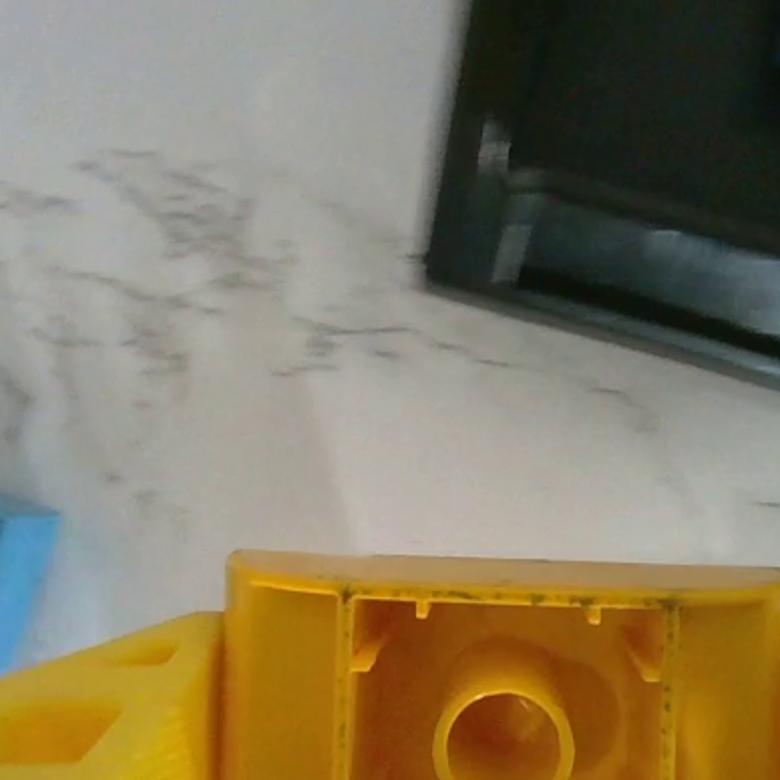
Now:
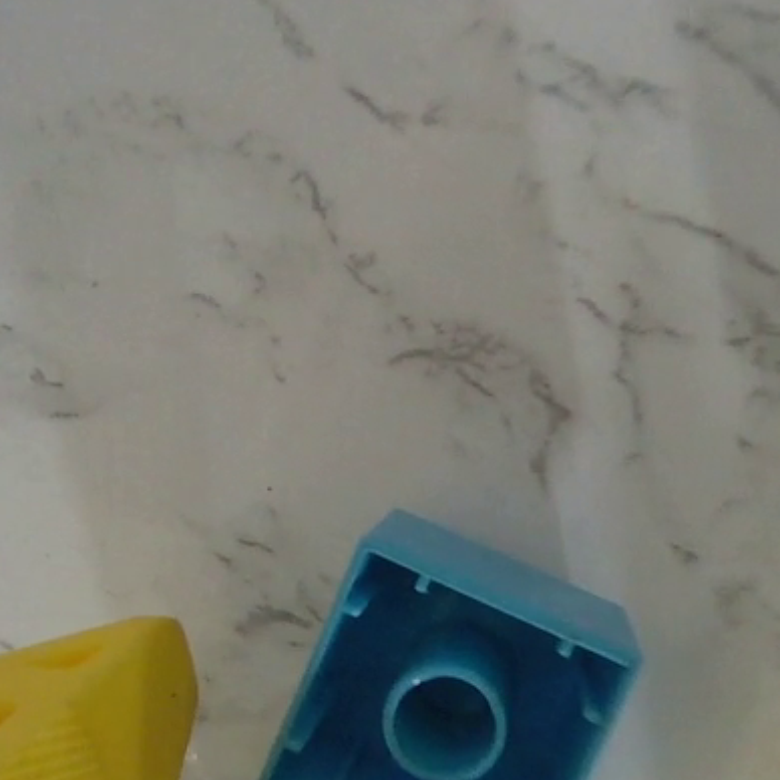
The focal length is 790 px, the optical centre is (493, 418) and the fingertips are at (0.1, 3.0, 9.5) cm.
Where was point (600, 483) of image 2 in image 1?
[53, 440]
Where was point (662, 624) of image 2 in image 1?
[102, 523]
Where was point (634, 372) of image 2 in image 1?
[67, 369]
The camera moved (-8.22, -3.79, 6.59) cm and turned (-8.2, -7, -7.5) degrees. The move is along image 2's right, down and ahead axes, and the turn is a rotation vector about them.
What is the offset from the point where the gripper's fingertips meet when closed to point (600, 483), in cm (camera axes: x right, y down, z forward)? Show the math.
Match in image 1: (53, 440)
Lens distortion: small
Without the rotation = (53, 440) rotated by (8.2, 7, 7.5) degrees = (176, 280)
Shift in x = 176 - 600 = -424 px
Pixels from centre = 176 - 493 = -317 px
Depth = (focal length · move right - pixels from centre · move ahead) / shift = (790 · (-8.22) - (-317) · 6.59) / (-424) = (-6493.8 - (-2089.03)) / (-424) = -4404.77 / (-424) = 10.4 cm
Right of the camera = (x - centre x) · depth / focal length = (600 - 493) · 10.4 / 790 = 1.4 cm
Down from the camera = (y - centre y) · depth / focal length = (483 - 418) · 10.4 / 790 = 0.9 cm
From the fingertips = (right, down, depth) - fingertips = (1.4, 0.9, 10.4) - (0.1, 3.0, 9.5) = (1.3, -2.1, 0.9) cm
If I closed now, would that point be between the fingertips? no
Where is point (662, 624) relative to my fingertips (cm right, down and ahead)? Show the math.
Match in image 1: (102, 523)
Lens distortion: small
Without the rotation = (102, 523) rotated by (8.2, 7, 7.5) degrees = (215, 364)
Shift in x = 215 - 662 = -447 px
Pixels from centre = 215 - 493 = -278 px
Depth = (focal length · move right - pixels from centre · move ahead) / shift = (790 · (-8.22) - (-278) · 6.59) / (-447) = (-6493.8 - (-1832.02)) / (-447) = -4661.78 / (-447) = 10.4 cm
Right of the camera = (x - centre x) · depth / focal length = (662 - 493) · 10.4 / 790 = 2.2 cm
Down from the camera = (y - centre y) · depth / focal length = (624 - 418) · 10.4 / 790 = 2.7 cm
From the fingertips = (right, down, depth) - fingertips = (2.2, 2.7, 10.4) - (0.1, 3.0, 9.5) = (2.1, -0.3, 0.9) cm
If I closed now, would that point be between the fingertips? maybe
